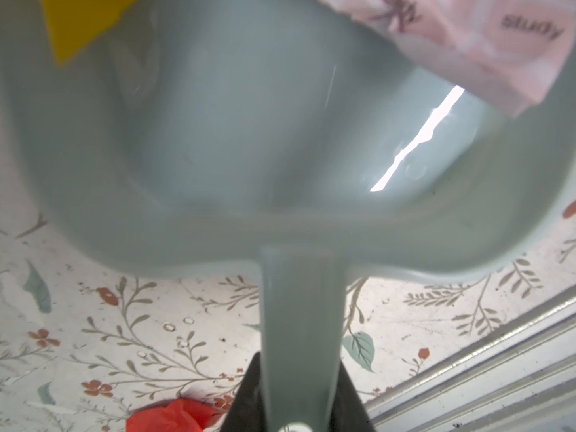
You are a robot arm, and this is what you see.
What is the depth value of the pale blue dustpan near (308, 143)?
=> It's 8.3 cm away.
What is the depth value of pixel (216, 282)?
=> It's 11.8 cm away.
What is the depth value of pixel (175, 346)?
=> It's 14.1 cm away.
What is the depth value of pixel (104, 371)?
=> It's 15.6 cm away.
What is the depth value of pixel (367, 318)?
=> It's 12.5 cm away.
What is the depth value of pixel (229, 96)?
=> It's 7.9 cm away.
